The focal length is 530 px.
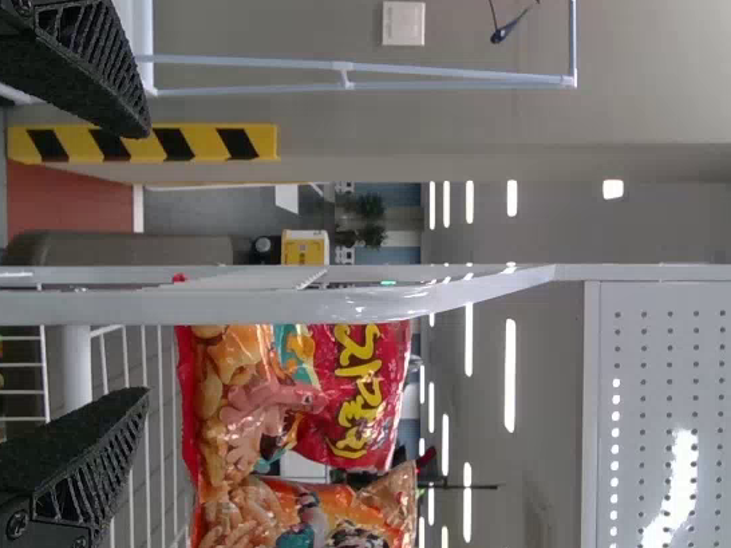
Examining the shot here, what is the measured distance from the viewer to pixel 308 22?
1431 millimetres

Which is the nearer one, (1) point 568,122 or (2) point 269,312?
(2) point 269,312

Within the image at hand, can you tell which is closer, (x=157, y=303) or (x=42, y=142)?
(x=157, y=303)

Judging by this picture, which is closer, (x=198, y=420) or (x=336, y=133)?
(x=198, y=420)

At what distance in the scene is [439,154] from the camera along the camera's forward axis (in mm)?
1556

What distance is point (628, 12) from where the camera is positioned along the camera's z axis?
1401mm

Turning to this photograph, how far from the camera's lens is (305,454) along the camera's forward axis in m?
0.44

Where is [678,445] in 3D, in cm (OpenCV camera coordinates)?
(29.6, 16.3, 50.4)

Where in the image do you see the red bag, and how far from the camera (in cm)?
[356,394], 42.3 cm

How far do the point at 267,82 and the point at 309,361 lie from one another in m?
1.23

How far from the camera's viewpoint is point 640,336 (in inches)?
19.09

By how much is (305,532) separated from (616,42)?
148.3 centimetres

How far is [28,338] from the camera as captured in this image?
19.59 inches

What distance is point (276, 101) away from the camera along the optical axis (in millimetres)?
1460

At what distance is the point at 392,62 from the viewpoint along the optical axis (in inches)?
56.65

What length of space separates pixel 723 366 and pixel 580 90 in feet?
3.75

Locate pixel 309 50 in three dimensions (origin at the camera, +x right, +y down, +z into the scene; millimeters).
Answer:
(-154, -622, 1441)

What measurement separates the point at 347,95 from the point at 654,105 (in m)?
0.84
